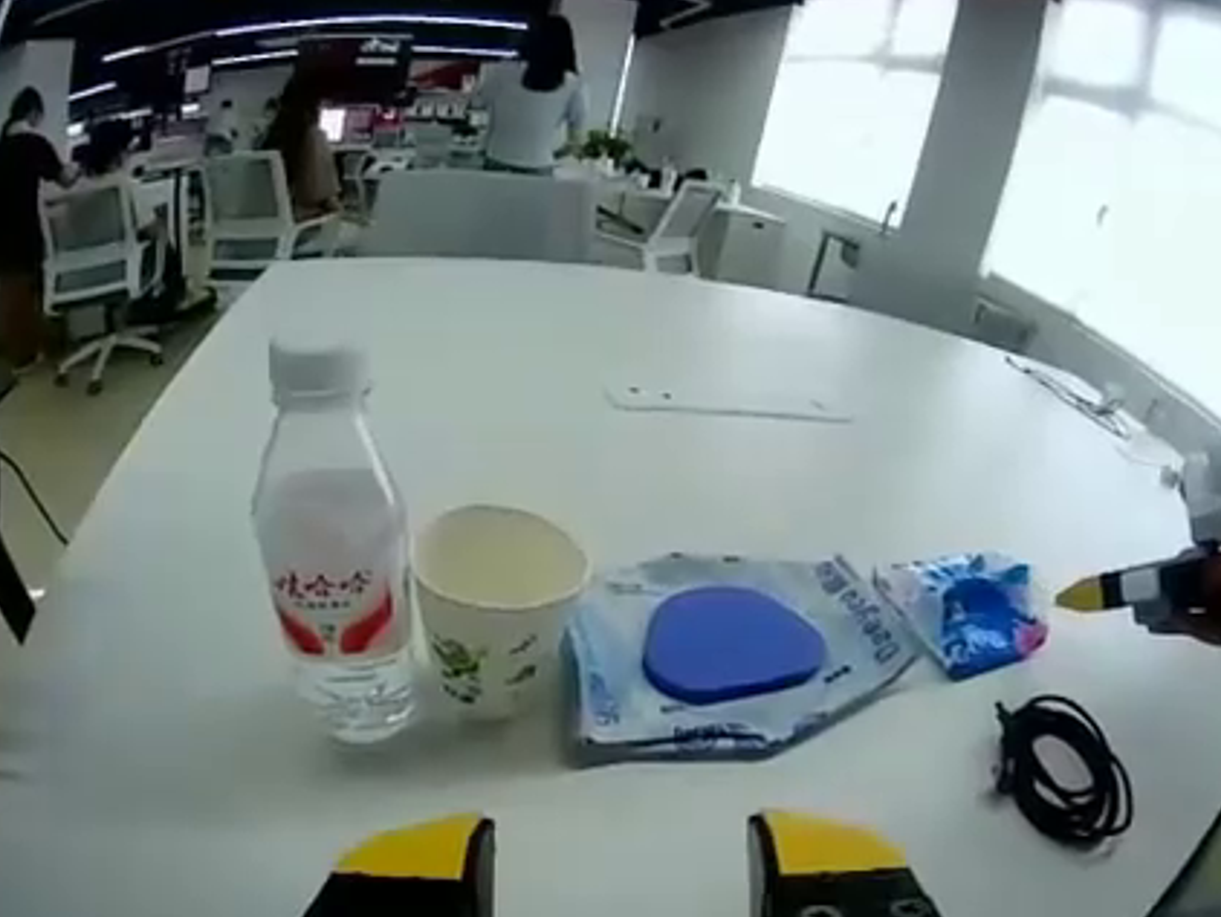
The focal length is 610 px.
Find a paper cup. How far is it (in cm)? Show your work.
Pixel: (499, 571)
Edge pixels: (501, 507), (501, 715)
Size in pixels = 715 − 507 = 208 px
Actual size ≈ 9.3 cm
Distance from the camera = focal length × actual size / size in pixels = 610 × 9.3 / 208 = 27.3 cm
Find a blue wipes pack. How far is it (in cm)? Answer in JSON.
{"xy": [710, 658], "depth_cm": 31.6}
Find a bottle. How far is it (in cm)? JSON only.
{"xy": [325, 507], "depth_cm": 17.6}
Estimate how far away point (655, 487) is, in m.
0.462
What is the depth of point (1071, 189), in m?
1.810
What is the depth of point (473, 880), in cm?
8.5
